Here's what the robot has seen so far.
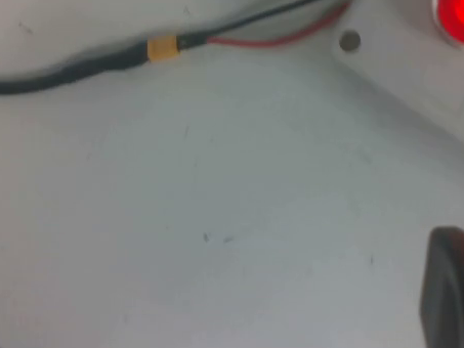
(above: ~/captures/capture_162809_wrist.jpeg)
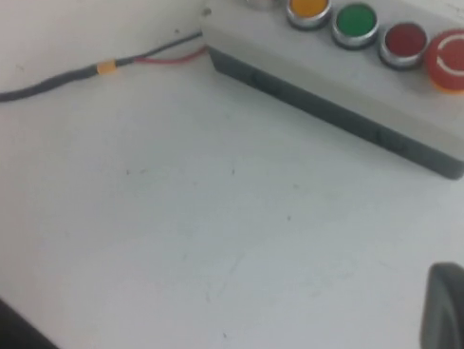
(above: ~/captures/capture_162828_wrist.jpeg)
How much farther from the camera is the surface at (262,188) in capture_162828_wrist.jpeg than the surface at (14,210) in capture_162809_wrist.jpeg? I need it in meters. 0.070 metres.
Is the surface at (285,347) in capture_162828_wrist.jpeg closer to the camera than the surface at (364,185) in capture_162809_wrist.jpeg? No.
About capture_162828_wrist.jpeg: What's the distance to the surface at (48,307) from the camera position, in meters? 0.400 metres.
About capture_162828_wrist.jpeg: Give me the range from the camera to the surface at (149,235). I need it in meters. 0.408 metres.
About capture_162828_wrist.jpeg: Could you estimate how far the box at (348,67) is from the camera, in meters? 0.359 metres.
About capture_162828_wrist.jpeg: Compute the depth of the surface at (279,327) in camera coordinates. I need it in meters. 0.371 metres.
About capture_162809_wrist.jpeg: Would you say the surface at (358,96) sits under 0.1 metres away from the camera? No.
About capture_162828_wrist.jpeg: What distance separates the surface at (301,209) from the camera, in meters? 0.399 metres.
